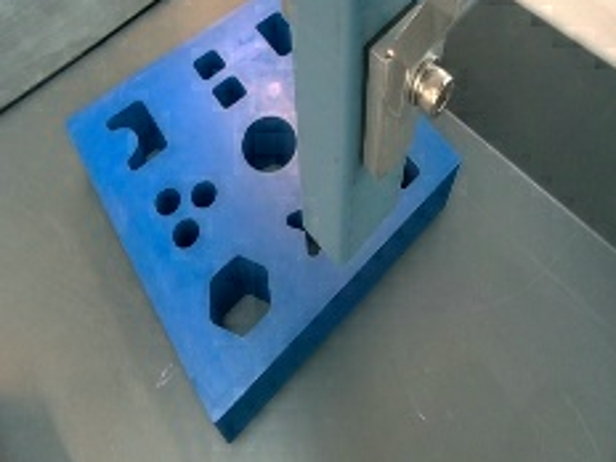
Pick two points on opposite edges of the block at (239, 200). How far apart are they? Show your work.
Physical size: about 23.9 cm
Opposite edges: (117, 88), (354, 305)
Size in the image = sqrt((354 - 117)^2 + (305 - 88)^2) = 321 px
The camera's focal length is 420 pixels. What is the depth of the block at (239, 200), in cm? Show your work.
Distance from the camera = focal length * physical size / size in the image = 420 * 23.9 / 321 = 31.3 cm
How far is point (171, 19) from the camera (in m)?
0.46
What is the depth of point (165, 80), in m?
0.35
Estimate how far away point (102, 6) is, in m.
0.44
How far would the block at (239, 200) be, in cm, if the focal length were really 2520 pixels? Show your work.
Distance from the camera = focal length * physical size / size in the image = 2520 * 23.9 / 321 = 187.6 cm
